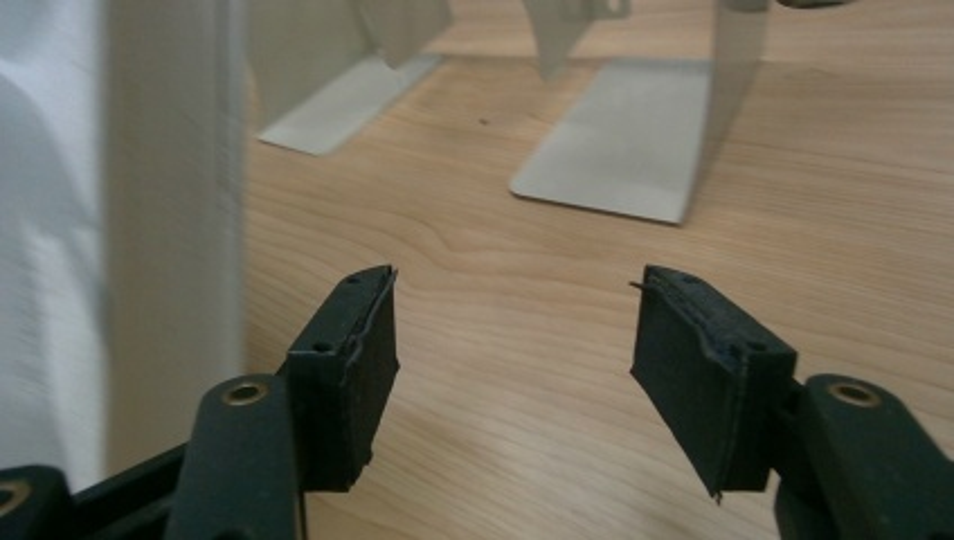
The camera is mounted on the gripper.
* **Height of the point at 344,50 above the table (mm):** 16
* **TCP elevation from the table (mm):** 62
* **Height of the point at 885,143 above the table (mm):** 0
